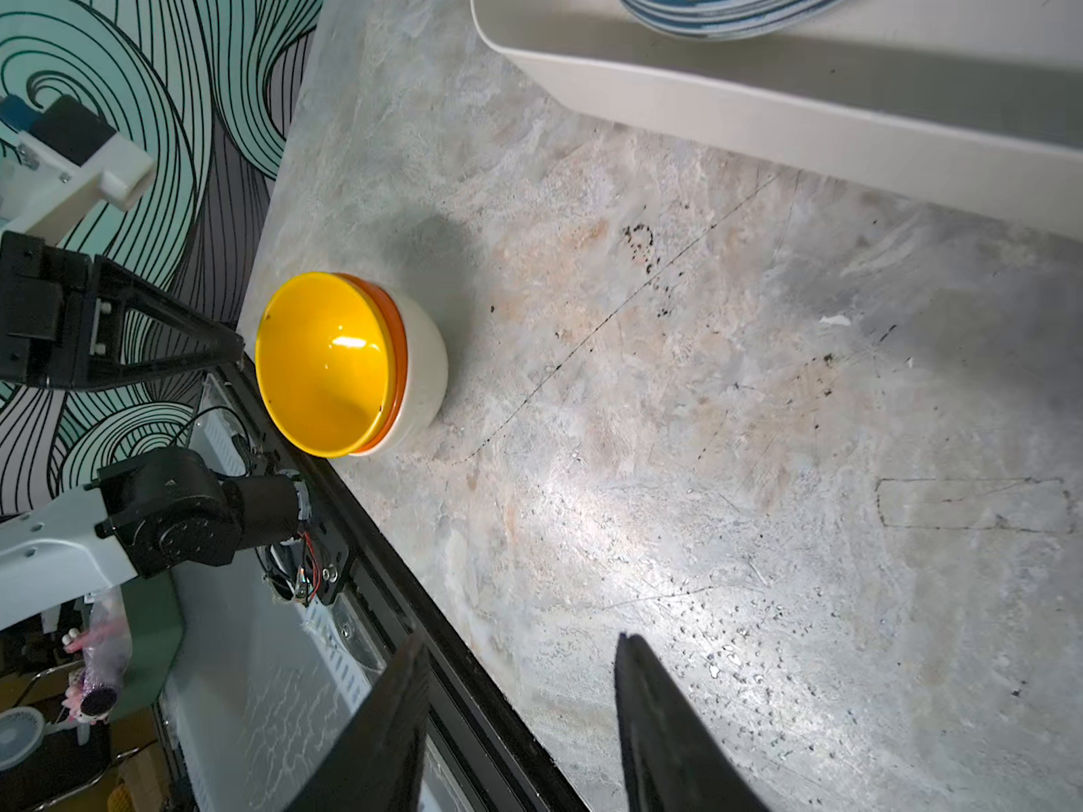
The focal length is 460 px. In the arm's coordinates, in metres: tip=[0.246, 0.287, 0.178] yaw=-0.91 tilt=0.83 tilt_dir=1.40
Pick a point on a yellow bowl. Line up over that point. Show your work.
Yellow bowl: pixel (323, 356)
Spot straight below the gripper: (718, 537)
Gap right in the image: about -0.249 m
Gap up in the image: about 0.107 m
Image right, in the arm's axes = (cos(yaw), sin(yaw)) = (cos(-0.91), sin(-0.91)) = (0.614, -0.790)
Image up, in the arm's axes = (-sin(yaw), cos(yaw)) = (0.790, 0.614)
Move = gap right * image right + gap up * image up = -0.249 * (0.614, -0.790) + 0.107 * (0.790, 0.614) = (-0.068, 0.262) m
New position = tip + move = (0.246, 0.287) + (-0.068, 0.262) = (0.178, 0.549) m
Length of the move = sqrt((-0.068)^2 + 0.262^2) = 0.271 m
Lined up already (within 0.02 m)? 0.271 >= 0.02, so no
